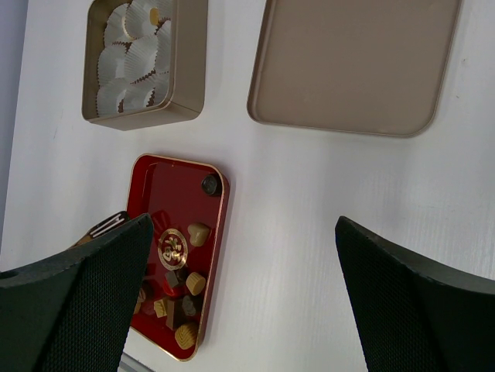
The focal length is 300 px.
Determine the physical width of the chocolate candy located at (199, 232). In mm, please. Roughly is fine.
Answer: 25 millimeters
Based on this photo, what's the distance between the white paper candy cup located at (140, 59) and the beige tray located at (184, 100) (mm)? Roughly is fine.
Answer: 126 millimeters
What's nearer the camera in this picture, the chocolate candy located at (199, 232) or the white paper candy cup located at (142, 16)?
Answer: The chocolate candy
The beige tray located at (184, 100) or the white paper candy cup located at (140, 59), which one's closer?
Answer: The beige tray
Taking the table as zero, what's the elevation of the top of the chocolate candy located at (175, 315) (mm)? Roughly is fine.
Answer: 24 millimeters
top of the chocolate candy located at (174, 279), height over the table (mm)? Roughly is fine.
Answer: 24 millimeters
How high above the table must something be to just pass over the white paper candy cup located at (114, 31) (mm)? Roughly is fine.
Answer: 33 millimeters
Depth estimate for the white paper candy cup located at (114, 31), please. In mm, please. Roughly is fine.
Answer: 454 millimeters
